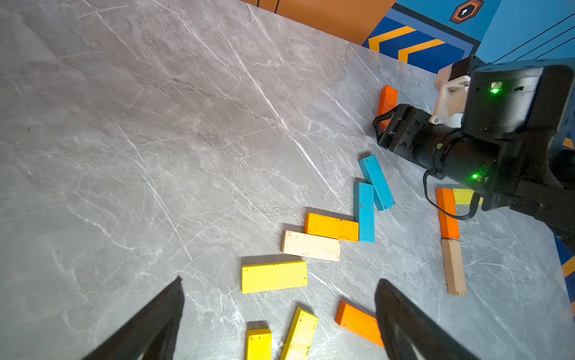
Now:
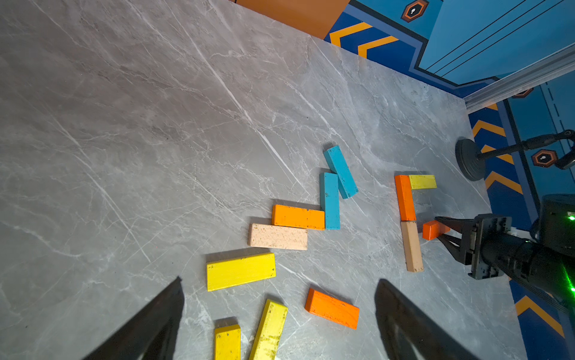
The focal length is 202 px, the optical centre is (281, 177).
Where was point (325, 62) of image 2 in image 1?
[363, 68]
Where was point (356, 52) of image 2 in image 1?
[396, 57]
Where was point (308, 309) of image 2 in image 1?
[339, 322]
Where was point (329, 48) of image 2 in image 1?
[367, 54]
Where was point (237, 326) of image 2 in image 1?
[268, 330]
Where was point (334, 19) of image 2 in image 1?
[374, 25]
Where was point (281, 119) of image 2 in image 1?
[317, 127]
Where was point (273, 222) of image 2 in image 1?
[306, 230]
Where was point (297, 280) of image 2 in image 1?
[328, 291]
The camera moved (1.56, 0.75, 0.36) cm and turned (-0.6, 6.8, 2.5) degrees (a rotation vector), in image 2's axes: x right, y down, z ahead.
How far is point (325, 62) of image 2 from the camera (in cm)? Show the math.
Match in image 1: (363, 68)
Lens distortion: small, but non-square pixels can throw off triangulation
Depth ≈ 42.6 cm
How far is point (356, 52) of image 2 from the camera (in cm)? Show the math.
Match in image 1: (396, 57)
Lens distortion: small, but non-square pixels can throw off triangulation
Depth ≈ 49.7 cm
